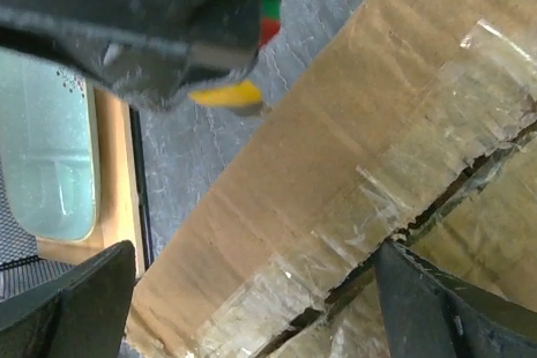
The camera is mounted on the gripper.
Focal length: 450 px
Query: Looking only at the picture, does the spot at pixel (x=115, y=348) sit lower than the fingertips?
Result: yes
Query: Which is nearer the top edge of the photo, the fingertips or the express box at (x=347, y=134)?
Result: the express box at (x=347, y=134)
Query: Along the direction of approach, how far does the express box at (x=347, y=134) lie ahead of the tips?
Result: 1.7 centimetres
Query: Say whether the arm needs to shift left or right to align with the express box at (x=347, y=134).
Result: right
